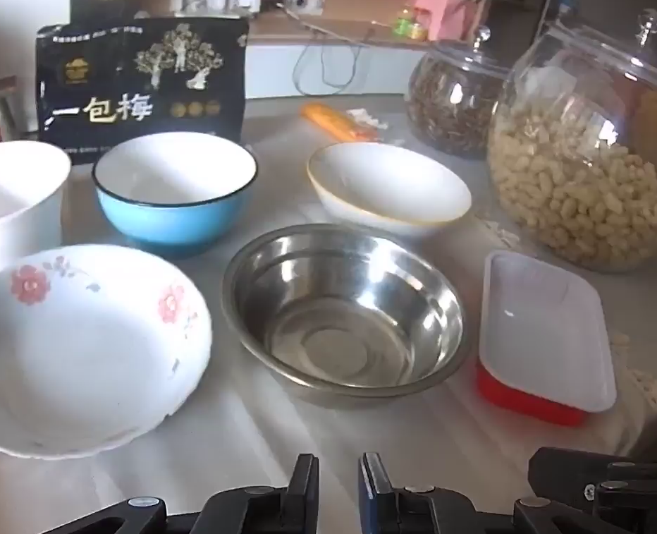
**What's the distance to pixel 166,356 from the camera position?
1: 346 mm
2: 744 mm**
1: 346 mm

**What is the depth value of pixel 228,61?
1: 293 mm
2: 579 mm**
2: 579 mm

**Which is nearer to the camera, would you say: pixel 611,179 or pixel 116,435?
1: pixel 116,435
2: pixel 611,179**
1: pixel 116,435

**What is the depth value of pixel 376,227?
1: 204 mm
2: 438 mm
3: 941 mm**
2: 438 mm

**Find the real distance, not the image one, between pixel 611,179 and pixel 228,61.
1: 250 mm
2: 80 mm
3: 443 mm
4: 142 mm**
3: 443 mm

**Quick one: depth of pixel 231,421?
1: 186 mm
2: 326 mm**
2: 326 mm

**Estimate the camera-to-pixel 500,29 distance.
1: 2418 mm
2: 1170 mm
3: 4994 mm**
1: 2418 mm

